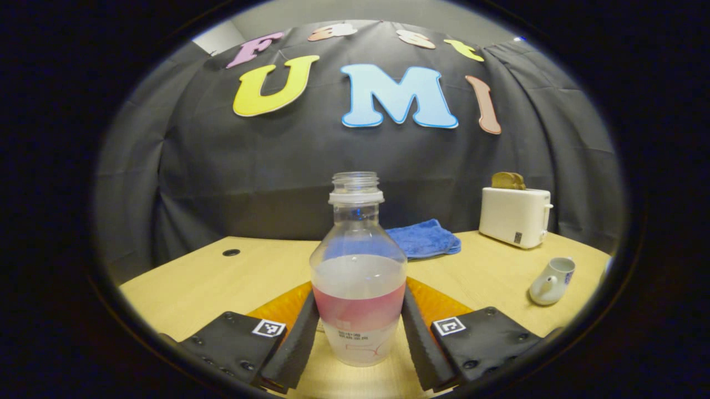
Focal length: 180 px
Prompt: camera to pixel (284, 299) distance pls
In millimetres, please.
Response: around 100 millimetres

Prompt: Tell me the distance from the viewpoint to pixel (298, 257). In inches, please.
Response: around 17.4 inches

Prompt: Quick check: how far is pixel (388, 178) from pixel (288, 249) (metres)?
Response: around 0.391 metres

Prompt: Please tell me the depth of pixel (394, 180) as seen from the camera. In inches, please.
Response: around 20.4 inches

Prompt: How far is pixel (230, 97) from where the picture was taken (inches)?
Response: around 18.9 inches

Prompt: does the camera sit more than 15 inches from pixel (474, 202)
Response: yes

